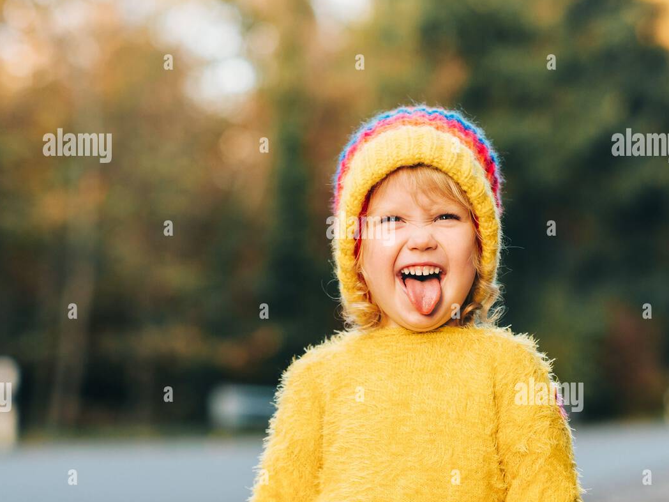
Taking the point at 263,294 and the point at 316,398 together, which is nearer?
the point at 316,398

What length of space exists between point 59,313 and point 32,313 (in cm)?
63

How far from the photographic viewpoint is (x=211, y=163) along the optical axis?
1920 cm

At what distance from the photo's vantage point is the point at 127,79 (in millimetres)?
17848

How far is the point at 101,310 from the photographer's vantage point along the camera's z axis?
60.3ft

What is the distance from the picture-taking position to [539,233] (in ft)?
65.5

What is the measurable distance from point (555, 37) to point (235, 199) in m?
7.29

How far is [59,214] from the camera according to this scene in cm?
1673

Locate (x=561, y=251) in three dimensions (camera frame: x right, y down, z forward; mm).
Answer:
(5116, 21, 20944)

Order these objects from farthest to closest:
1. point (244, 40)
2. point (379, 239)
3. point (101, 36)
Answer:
point (244, 40) > point (101, 36) > point (379, 239)

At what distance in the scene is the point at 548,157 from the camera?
18405mm

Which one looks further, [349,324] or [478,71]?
[478,71]

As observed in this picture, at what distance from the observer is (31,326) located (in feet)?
59.5

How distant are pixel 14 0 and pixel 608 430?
1337 cm

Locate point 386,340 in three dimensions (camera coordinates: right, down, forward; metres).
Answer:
(0.14, 0.23, 2.42)

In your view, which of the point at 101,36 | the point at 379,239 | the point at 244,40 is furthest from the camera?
the point at 244,40

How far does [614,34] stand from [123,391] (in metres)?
12.8

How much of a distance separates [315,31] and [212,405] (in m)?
8.01

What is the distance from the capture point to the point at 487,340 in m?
2.37

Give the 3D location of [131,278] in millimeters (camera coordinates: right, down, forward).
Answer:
(-3903, 534, 18066)

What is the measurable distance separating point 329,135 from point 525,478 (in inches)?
664

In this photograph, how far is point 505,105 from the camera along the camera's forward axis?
1803cm

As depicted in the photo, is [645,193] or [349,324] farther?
[645,193]
